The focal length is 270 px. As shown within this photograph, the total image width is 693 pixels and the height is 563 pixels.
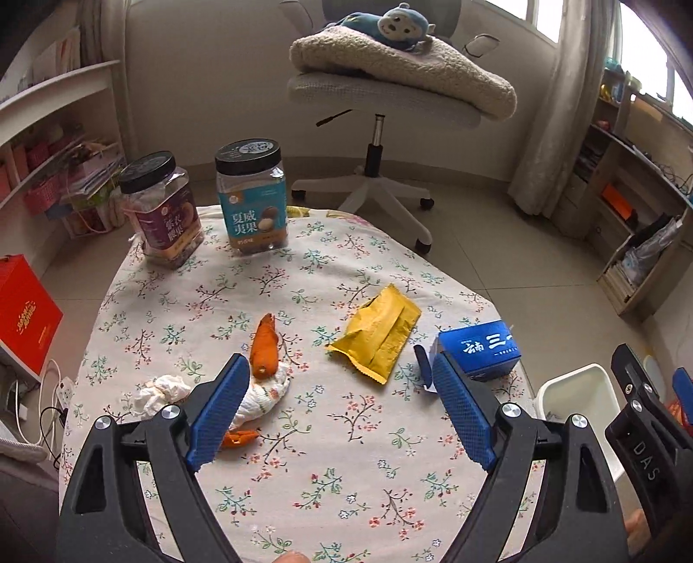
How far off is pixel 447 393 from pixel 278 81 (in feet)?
4.058

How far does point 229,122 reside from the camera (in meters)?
0.963

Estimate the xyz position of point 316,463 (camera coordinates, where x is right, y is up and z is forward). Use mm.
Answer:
(-23, -170, 216)

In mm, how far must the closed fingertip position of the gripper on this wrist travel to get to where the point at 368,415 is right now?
162

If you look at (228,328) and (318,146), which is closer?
(228,328)

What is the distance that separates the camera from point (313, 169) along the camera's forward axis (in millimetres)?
1200

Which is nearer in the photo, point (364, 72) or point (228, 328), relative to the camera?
point (228, 328)

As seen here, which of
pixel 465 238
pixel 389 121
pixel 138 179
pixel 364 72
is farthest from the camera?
pixel 389 121

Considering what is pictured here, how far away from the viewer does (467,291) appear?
0.413m

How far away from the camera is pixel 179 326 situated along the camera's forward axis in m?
0.302

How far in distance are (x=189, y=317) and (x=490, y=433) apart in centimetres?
35.4

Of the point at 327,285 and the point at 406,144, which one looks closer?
the point at 327,285

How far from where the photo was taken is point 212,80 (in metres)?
0.792

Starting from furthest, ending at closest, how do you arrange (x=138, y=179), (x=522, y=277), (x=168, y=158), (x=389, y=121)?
(x=389, y=121) → (x=522, y=277) → (x=168, y=158) → (x=138, y=179)

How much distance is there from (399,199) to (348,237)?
0.741m

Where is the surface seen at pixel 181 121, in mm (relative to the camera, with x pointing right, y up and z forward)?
(-735, 763, 893)

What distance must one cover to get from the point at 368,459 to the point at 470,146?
1455 mm

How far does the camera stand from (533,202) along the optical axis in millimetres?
1085

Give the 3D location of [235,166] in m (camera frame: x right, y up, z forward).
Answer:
(-0.133, 0.151, 0.294)

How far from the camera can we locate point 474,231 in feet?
3.281

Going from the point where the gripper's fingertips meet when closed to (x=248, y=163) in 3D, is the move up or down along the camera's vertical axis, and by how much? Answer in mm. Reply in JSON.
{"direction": "up", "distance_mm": 189}

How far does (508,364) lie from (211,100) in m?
1.339

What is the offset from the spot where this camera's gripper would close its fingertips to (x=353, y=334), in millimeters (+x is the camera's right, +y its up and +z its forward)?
(14, -19, 171)

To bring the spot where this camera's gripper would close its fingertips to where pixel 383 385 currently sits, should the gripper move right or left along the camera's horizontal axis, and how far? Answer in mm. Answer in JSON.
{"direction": "right", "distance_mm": 47}

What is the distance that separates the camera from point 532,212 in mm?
1129

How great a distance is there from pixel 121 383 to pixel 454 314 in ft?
1.507

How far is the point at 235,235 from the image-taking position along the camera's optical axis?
0.366 meters
